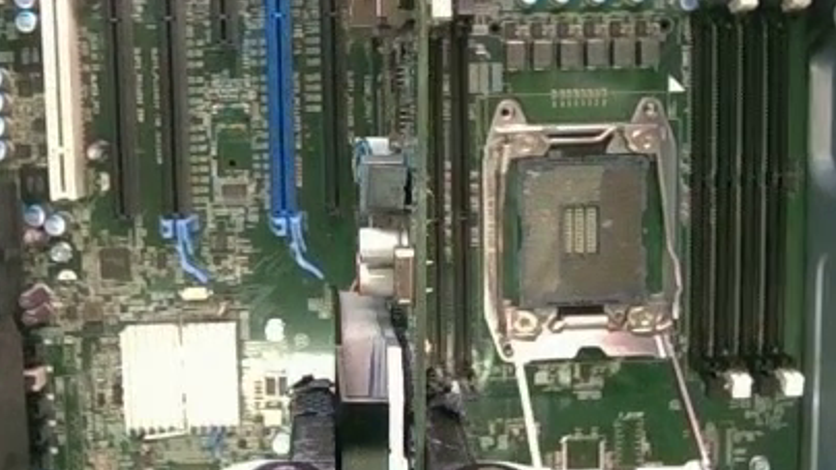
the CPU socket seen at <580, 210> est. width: 7.5 centimetres
